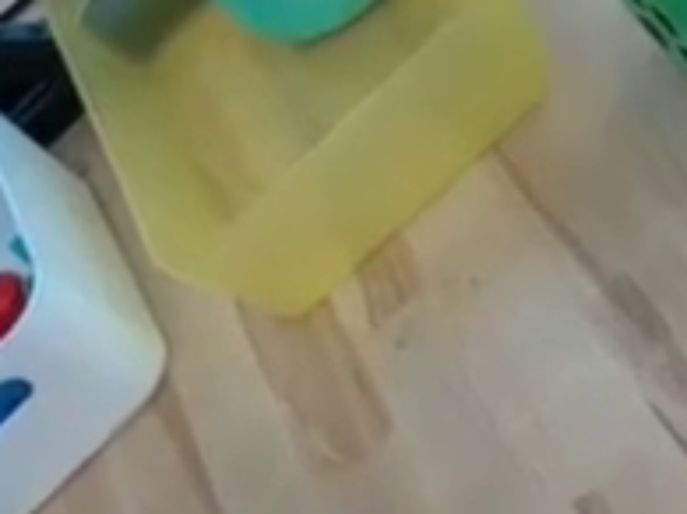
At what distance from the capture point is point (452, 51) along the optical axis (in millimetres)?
461

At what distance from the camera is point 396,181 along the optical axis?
1.616ft

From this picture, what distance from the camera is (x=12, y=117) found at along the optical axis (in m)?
0.71

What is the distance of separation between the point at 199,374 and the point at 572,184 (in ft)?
0.65

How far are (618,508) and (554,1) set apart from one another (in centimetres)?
24.5

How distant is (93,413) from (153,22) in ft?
0.79

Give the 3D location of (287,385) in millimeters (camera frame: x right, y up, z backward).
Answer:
(-22, -56, -514)

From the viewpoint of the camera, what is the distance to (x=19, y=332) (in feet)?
1.67

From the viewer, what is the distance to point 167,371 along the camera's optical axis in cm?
56.8

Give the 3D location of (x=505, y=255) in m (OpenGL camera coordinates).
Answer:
(0.067, 0.001, -0.471)

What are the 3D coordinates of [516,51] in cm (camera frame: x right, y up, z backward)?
(7.1, 8.3, -47.3)

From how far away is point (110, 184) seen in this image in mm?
670

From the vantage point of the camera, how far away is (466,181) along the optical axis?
504mm

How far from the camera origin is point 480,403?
44.4 cm

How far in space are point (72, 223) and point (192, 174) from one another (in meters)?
0.06

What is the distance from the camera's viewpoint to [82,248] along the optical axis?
586mm
